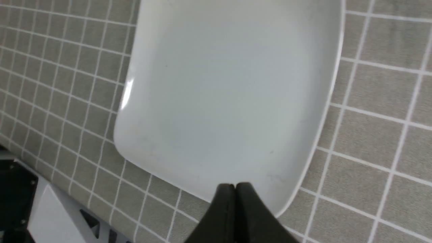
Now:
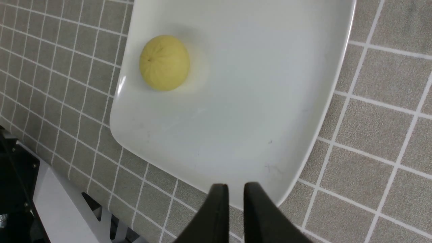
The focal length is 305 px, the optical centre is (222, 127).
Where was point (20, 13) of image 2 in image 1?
[21, 36]
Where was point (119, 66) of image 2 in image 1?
[122, 83]
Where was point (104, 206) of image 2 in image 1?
[104, 221]
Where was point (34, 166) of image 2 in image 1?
[32, 183]
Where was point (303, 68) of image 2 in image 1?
[300, 82]
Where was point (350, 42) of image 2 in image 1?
[341, 58]
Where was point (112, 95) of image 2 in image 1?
[115, 111]
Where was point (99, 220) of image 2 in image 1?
[97, 237]
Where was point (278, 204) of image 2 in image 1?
[280, 212]
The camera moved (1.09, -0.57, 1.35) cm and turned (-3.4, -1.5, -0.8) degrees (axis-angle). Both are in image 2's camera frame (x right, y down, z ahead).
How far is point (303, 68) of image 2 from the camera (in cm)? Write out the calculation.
Same point in image 1: (300, 82)
Lens distortion: small
Corrected for the turn = (300, 82) rotated by (3.4, 1.5, 0.8) degrees = (310, 64)
Shift in x = 310 - 303 = 7 px, too small to triangulate
Estimated depth ~ 26.5 cm
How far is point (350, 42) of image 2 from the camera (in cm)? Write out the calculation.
Same point in image 1: (341, 58)
Lens distortion: small
Corrected for the turn = (341, 58) rotated by (3.4, 1.5, 0.8) degrees = (353, 40)
Shift in x = 353 - 350 = 3 px, too small to triangulate
Estimated depth ~ 24.8 cm
